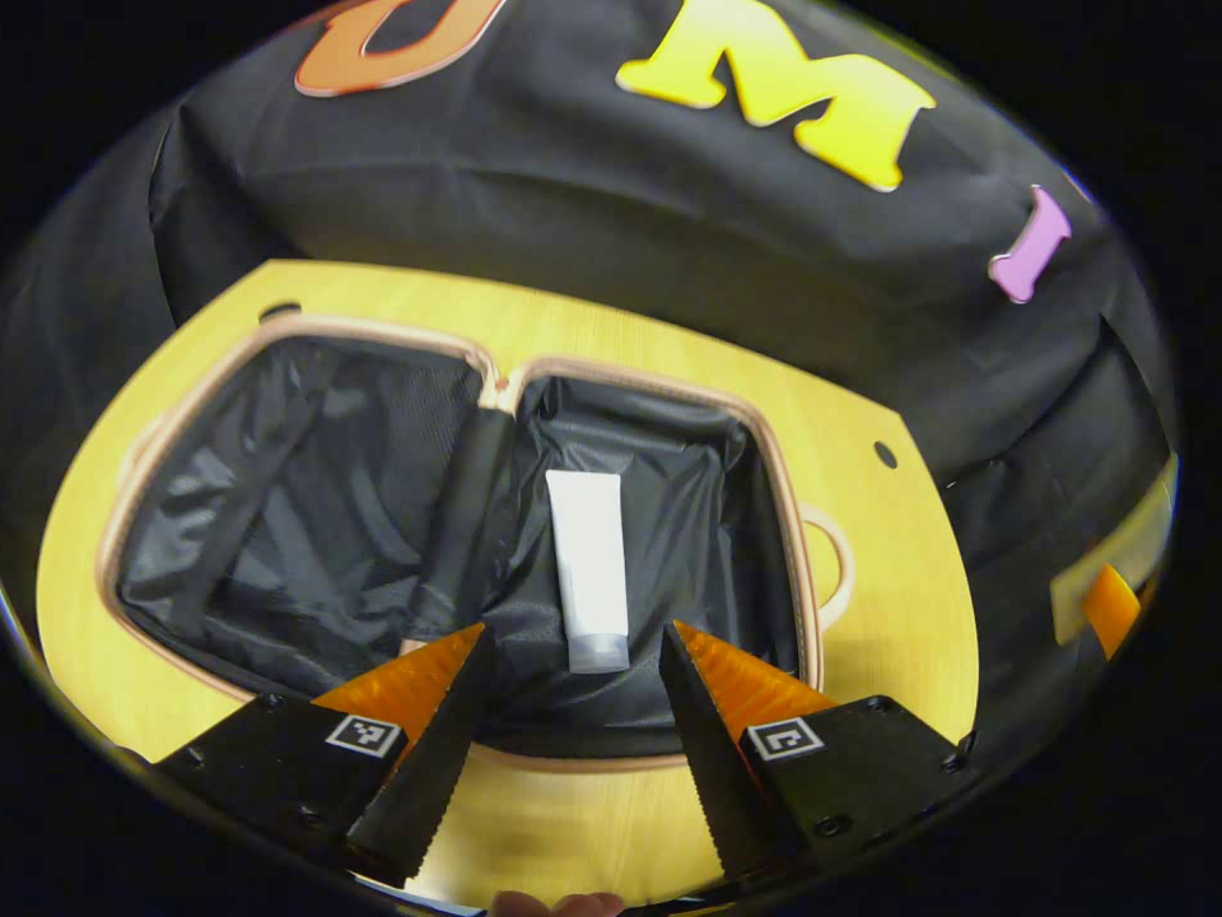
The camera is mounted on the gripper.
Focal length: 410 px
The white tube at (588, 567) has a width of 44 millimeters.
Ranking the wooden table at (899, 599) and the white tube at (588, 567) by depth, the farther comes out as the wooden table.
